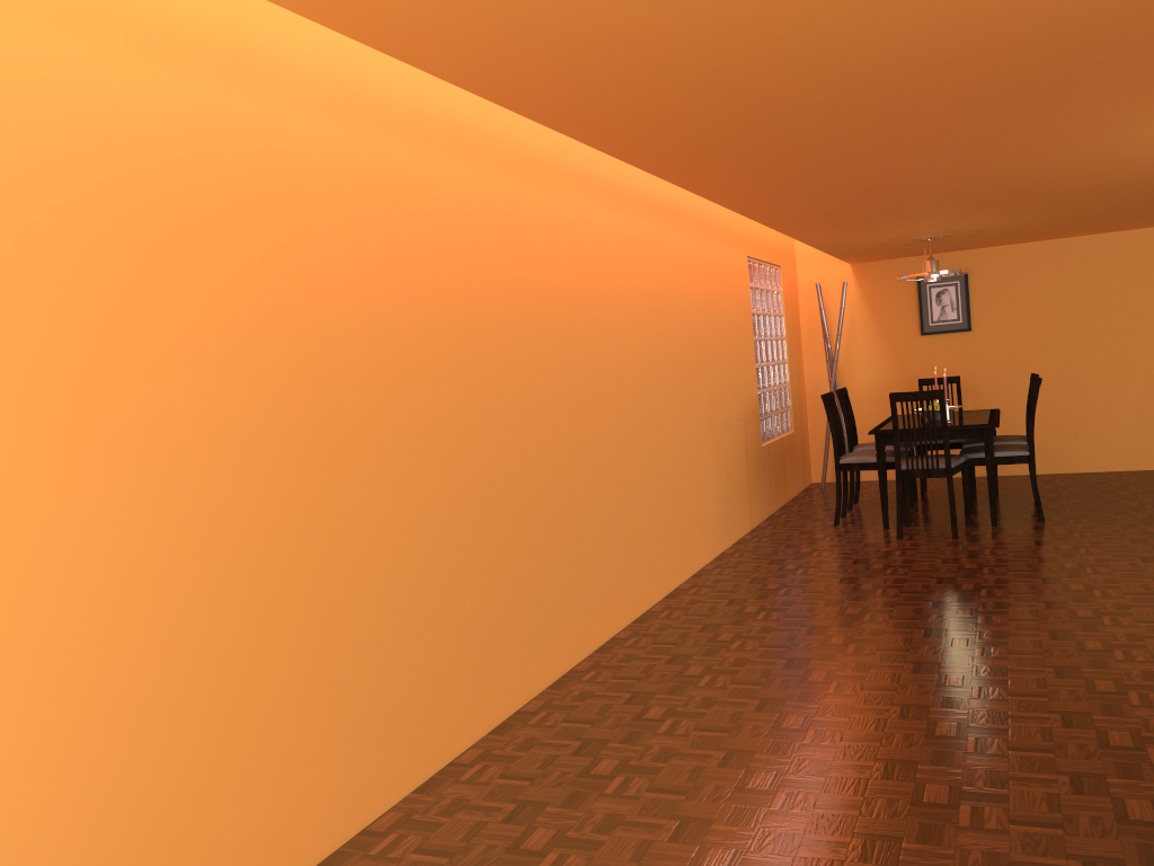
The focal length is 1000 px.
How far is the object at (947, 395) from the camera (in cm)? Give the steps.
Edge pixels: (944, 368), (950, 422)
Physical span ≈ 32.0 cm
Apparent span = √((950 - 944)² + (422 - 368)²) = 54 px
Distance from the camera = focal length × physical span / apparent span = 1000 × 32.0 / 54 = 592.6 cm
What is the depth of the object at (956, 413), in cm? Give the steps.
Edge pixels: (904, 414), (963, 414)
Physical span ≈ 36.4 cm
Apparent span = 963 - 904 = 59 px
Distance from the camera = focal length × physical span / apparent span = 1000 × 36.4 / 59 = 616.9 cm
